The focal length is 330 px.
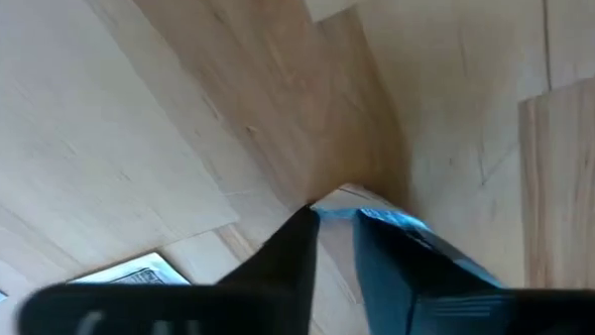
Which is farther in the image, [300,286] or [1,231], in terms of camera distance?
[1,231]

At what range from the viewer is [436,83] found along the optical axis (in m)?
0.063

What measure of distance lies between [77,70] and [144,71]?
1.3 cm

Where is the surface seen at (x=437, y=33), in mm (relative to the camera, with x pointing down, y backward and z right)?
(-25, -59, 26)

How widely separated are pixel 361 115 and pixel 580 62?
4.3cm

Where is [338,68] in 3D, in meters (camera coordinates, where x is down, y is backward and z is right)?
(-0.019, -0.062, 0.008)

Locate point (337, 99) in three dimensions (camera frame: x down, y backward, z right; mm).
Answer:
(-14, -65, 8)

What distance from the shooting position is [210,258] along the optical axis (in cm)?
8.5

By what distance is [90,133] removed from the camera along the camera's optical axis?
0.069 meters

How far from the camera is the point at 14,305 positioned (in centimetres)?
9.9

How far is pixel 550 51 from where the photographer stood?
60mm

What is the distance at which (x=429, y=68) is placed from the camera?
6.2 centimetres

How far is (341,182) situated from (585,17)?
0.056m

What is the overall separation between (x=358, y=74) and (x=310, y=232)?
39 millimetres

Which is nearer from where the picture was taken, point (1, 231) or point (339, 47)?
point (339, 47)

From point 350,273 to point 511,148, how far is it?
0.052 m

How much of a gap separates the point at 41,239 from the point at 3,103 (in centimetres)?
3.4

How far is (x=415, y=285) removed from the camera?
6.0 cm

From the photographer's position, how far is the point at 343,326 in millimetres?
105

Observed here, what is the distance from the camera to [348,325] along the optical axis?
105 mm
